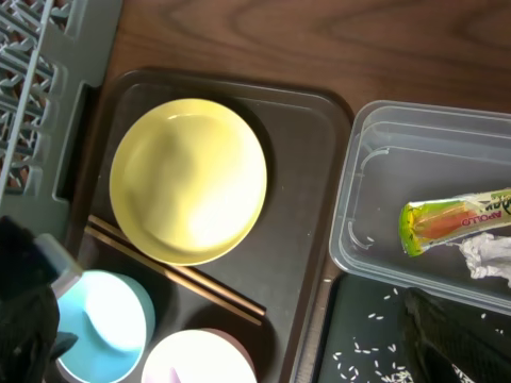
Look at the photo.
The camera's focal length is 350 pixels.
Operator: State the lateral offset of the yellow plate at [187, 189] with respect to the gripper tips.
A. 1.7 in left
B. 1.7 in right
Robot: A
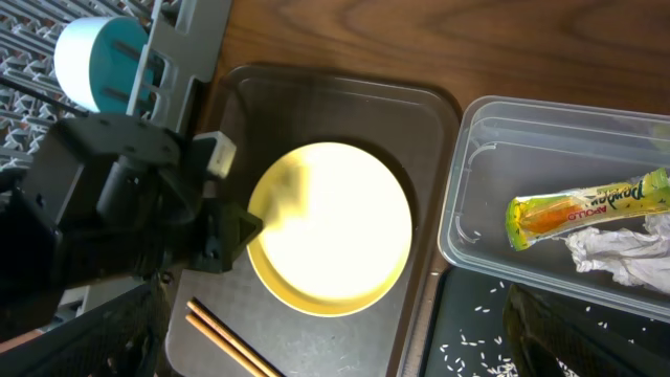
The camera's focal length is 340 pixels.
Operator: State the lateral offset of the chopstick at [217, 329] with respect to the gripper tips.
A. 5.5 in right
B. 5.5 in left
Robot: B
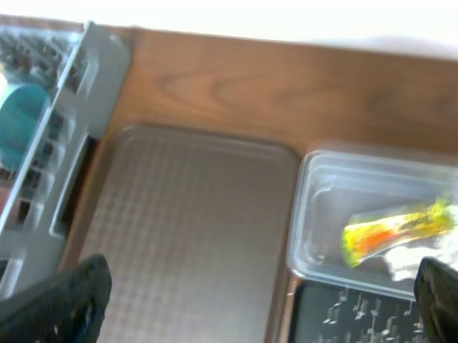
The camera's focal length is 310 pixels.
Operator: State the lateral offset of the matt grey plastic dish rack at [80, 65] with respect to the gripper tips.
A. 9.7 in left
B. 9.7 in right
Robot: A
